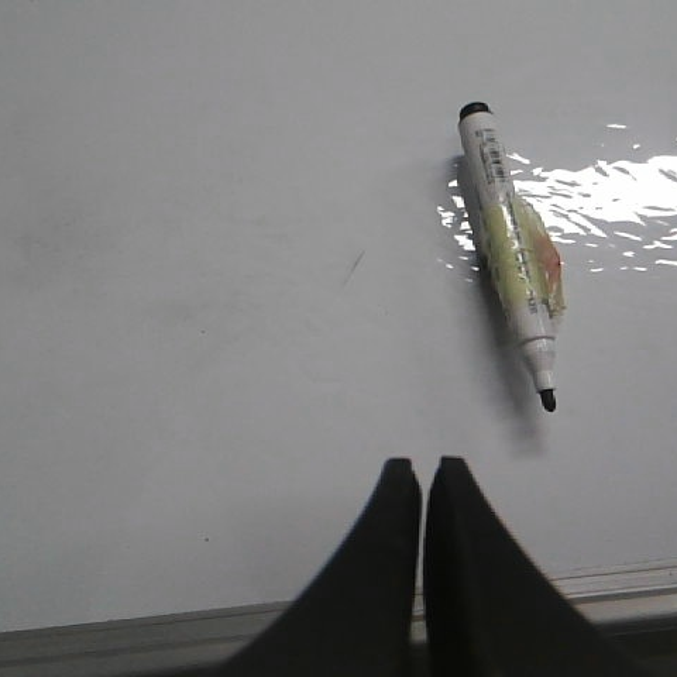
Q: Quick one: gripper-relative move to the uncapped marker at (509,255), all three components?
A: Right 34mm, then up 0mm, then forward 151mm
